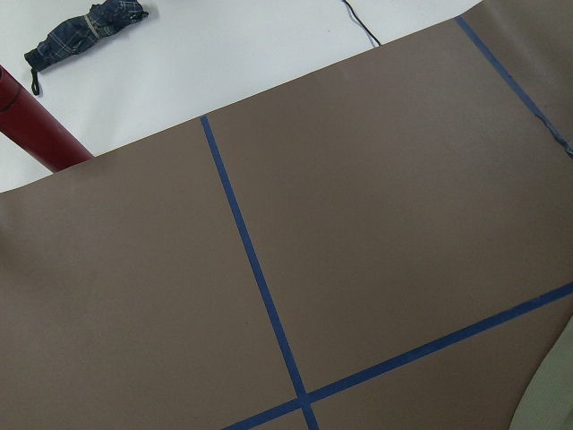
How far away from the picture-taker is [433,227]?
484 mm

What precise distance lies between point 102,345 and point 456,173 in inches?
18.32

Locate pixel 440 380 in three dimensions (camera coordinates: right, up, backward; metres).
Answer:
(0.155, -0.164, -0.418)

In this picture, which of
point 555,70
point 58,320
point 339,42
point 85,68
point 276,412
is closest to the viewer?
point 276,412

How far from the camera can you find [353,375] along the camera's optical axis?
1.413ft

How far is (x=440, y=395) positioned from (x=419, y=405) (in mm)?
24

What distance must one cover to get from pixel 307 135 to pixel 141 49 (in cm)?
46.5

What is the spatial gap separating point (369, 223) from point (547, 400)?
248 millimetres

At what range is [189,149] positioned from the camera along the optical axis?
0.577 metres

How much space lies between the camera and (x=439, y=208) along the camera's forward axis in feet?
1.617

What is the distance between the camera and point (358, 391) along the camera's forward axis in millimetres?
425

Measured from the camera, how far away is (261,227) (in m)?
0.513

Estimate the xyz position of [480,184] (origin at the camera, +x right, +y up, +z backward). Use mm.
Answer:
(232, 40, -499)

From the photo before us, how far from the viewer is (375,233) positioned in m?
0.491

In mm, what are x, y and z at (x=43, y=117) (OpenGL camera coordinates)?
(-334, 137, -569)

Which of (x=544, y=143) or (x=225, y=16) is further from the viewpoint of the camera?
(x=225, y=16)

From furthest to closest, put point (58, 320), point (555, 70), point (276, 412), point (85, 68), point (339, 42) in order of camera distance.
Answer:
1. point (85, 68)
2. point (339, 42)
3. point (555, 70)
4. point (58, 320)
5. point (276, 412)

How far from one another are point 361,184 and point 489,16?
0.333 m

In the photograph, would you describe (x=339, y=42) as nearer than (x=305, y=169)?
No

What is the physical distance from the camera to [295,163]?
545 mm

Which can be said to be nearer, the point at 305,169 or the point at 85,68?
the point at 305,169

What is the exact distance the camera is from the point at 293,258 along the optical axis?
49.2cm

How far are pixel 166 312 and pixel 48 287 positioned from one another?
16.2 cm
